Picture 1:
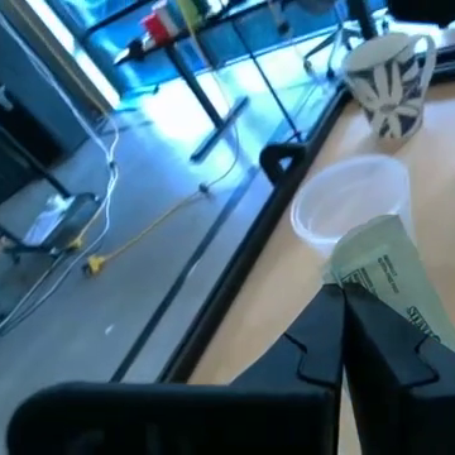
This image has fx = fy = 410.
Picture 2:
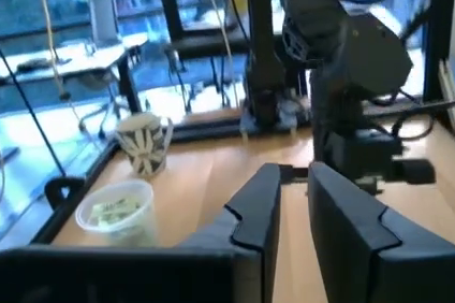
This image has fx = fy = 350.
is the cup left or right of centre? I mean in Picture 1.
right

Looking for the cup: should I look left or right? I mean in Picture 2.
left

